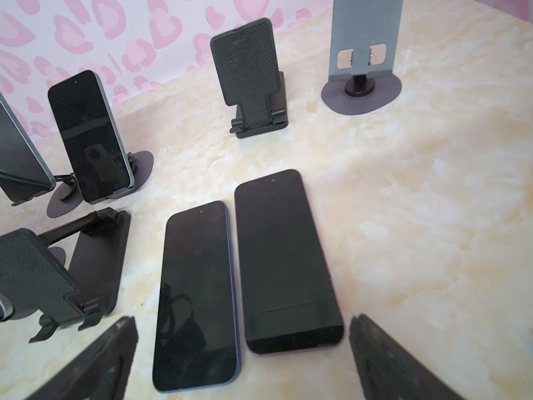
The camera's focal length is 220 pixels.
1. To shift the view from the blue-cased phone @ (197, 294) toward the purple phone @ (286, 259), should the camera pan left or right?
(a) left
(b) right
(b)
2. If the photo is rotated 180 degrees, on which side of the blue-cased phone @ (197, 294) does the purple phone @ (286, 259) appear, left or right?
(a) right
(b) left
(b)
